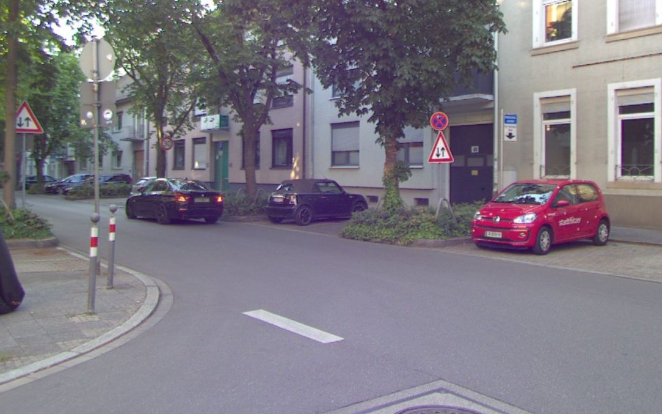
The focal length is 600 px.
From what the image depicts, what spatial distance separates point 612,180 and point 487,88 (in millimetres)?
5058

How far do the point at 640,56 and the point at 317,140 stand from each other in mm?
14611

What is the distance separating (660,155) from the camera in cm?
1585

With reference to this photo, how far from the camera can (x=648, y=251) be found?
1214 cm

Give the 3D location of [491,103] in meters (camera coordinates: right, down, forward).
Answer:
(5.33, -3.32, 19.86)

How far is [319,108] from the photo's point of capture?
27425 millimetres

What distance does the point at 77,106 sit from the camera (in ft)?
29.0

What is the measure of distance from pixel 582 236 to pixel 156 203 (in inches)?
483

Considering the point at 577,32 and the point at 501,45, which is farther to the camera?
the point at 501,45

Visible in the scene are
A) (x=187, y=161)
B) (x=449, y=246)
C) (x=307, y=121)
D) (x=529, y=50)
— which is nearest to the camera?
(x=449, y=246)

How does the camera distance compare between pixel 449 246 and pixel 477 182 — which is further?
pixel 477 182

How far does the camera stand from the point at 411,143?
23.3 m

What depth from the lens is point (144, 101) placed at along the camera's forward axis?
2591cm

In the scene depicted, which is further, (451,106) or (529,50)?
(451,106)

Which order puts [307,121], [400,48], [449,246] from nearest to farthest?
1. [449,246]
2. [400,48]
3. [307,121]

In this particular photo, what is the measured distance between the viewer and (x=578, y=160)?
17.7 metres

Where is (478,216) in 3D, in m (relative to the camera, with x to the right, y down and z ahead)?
(3.11, 0.18, 12.85)

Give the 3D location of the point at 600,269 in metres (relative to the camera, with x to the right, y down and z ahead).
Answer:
(4.49, 0.99, 10.25)

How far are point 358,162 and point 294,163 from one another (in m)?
4.92

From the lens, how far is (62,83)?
46673mm

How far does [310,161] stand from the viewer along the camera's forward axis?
92.0 ft

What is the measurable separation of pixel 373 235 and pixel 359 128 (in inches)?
446

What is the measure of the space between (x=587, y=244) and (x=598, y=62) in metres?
6.42
